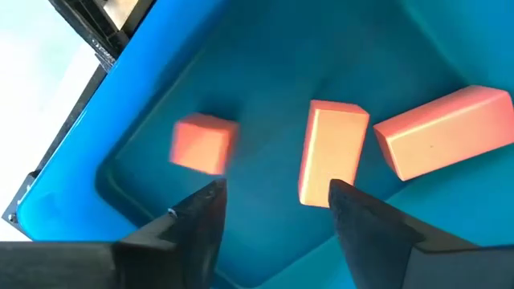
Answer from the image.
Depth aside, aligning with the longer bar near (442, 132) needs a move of 0.089 m to the right and 0.015 m up.
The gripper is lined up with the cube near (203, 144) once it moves 0.044 m to the left and 0.003 m up.
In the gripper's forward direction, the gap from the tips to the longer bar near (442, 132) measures 0.038 m.
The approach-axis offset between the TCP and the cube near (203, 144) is 0.051 m.
